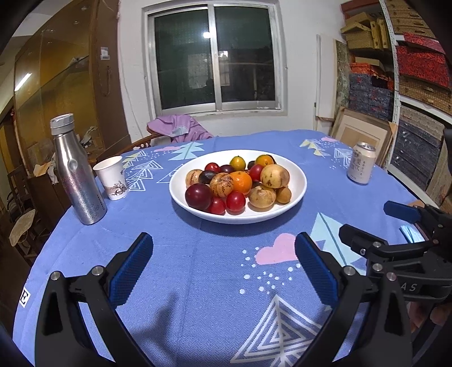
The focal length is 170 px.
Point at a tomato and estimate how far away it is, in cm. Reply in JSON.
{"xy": [236, 200], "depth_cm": 26.5}
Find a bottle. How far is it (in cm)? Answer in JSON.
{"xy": [76, 175], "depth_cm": 22.9}
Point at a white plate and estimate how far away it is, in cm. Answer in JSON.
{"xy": [297, 184], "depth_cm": 30.8}
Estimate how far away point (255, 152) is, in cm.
42.3
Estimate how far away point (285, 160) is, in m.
0.374
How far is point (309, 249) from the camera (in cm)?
8.5
